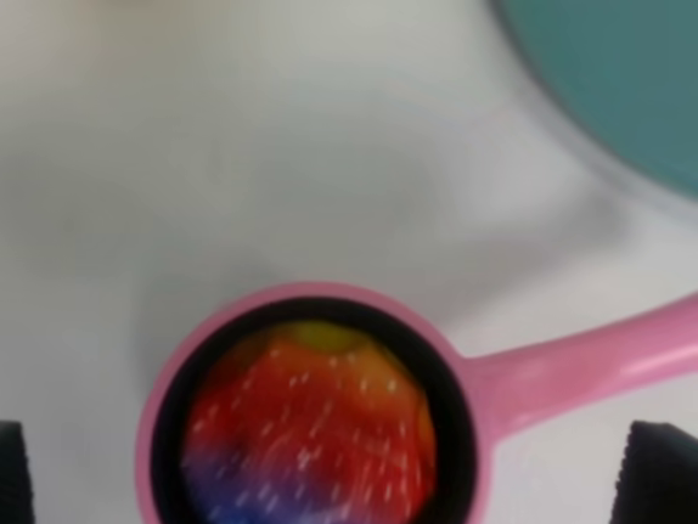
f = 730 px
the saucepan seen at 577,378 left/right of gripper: right
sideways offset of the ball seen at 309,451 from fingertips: left 4 mm
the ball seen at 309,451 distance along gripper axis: 40 mm
